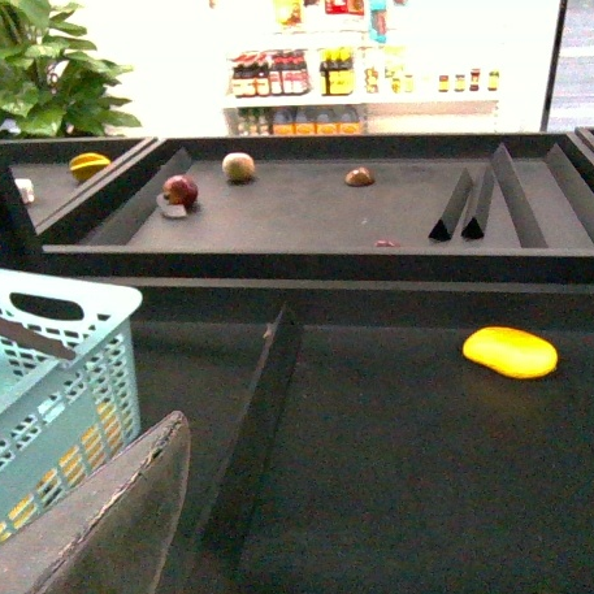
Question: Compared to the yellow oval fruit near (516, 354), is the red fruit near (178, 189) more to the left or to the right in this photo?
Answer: Left

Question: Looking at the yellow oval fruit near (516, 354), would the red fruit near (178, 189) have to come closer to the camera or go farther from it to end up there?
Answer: Closer

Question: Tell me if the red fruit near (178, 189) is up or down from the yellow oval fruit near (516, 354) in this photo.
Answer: Up

